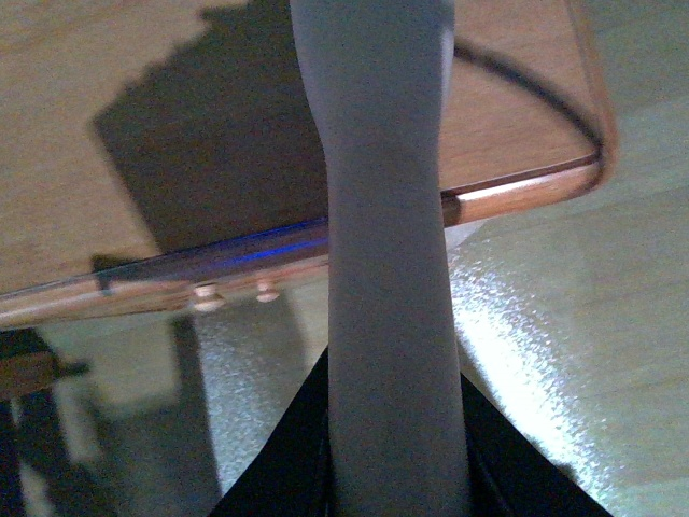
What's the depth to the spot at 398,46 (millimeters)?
87

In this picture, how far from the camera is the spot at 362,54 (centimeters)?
8.7

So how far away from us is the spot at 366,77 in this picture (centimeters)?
8.6

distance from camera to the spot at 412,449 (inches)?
2.6

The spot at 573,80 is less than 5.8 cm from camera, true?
No

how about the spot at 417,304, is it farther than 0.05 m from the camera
Yes

